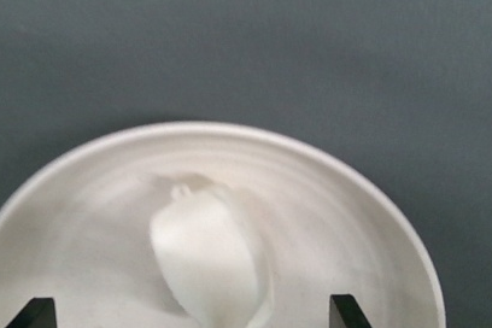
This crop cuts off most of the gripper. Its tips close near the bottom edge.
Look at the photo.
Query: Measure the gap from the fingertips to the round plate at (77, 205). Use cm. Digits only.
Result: 6.9
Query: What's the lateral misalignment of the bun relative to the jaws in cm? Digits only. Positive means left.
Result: -0.4
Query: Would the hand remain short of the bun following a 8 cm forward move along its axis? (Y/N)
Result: N.
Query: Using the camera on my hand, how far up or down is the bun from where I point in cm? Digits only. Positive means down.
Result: -0.8
